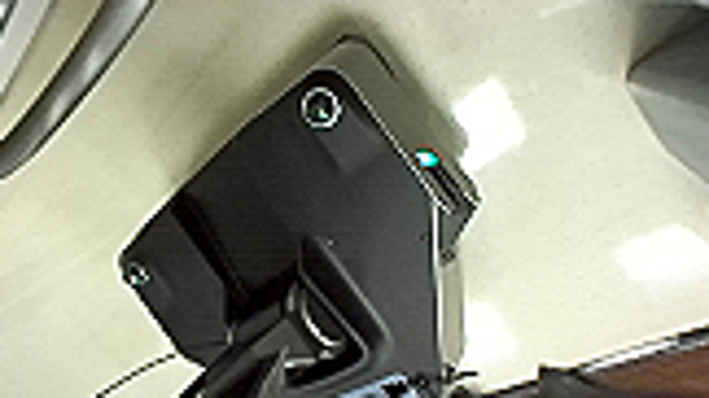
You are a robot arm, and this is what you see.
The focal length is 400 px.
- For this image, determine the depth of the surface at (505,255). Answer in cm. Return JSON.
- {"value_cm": 83.9}
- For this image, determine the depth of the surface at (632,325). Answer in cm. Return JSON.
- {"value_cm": 82.4}
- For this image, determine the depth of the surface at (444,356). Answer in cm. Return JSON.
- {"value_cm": 59.3}
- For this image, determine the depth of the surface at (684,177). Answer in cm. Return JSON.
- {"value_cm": 70.7}
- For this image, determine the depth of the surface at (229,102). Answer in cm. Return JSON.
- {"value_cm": 89.7}
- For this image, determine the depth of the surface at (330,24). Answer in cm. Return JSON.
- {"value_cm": 76.7}
